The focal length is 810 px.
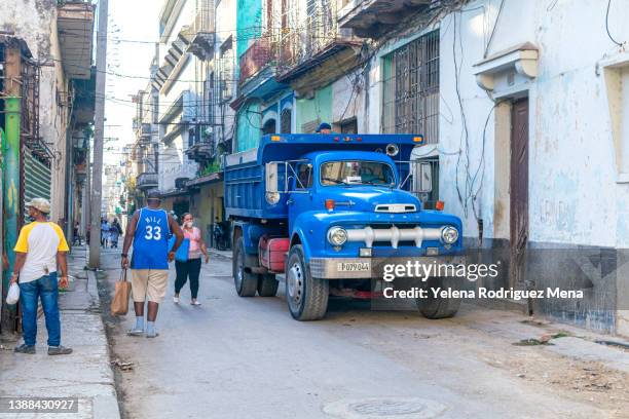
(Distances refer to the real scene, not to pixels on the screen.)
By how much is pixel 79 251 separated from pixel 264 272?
1918 cm

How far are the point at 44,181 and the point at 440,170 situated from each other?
7630mm

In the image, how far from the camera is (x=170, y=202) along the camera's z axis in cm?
5597

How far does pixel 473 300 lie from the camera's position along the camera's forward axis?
13.5 meters

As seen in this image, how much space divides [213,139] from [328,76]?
62.0ft

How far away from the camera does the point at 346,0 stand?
760 inches

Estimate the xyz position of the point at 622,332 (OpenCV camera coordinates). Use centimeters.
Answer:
(366, 146, 968)

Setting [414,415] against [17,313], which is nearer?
[414,415]

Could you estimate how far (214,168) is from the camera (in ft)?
119

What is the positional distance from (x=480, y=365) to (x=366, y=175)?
464 cm

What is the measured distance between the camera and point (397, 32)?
1675 cm

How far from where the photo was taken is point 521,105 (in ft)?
41.6

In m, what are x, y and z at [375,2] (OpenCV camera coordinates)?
(1.16, -3.92, 15.42)

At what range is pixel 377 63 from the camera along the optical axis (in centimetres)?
1792

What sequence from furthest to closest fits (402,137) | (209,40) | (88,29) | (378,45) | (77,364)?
(209,40)
(88,29)
(378,45)
(402,137)
(77,364)

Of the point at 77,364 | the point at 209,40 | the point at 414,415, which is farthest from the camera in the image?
the point at 209,40

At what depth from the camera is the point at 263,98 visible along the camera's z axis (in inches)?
1083

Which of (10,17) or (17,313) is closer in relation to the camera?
(17,313)

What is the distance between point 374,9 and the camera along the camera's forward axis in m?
15.9

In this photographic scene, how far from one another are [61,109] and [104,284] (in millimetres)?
10681

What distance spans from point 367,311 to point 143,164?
2758 inches

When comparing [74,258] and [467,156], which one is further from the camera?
[74,258]

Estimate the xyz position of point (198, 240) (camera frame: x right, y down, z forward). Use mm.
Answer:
(-1889, 512, 13297)
